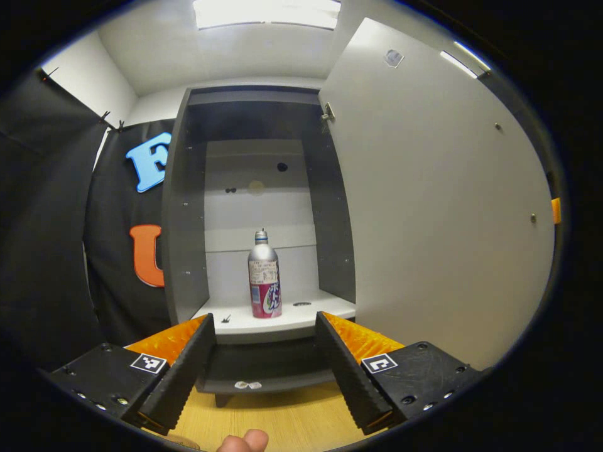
distance from camera to the bottle at pixel (264,278), in metres? No need to be exact. Use a full sentence.
The bottle at pixel (264,278) lies at roughly 0.36 metres from the camera.
Which would the camera see as farther away: the point at (363,367) or the cabinet at pixel (184,226)? Use a full sentence.
Between the point at (363,367) and the cabinet at pixel (184,226), the greater distance from the camera belongs to the cabinet at pixel (184,226).
Could you estimate how far the point at (120,149) is from the camera, in metres? No need to be exact. Use a full sentence.
The point at (120,149) is at a depth of 0.67 metres.
What distance separates the point at (362,279) from the camera, in metres? No need to be exact. Use a full sentence.
The distance from the camera to the point at (362,279) comes out to 0.36 metres.
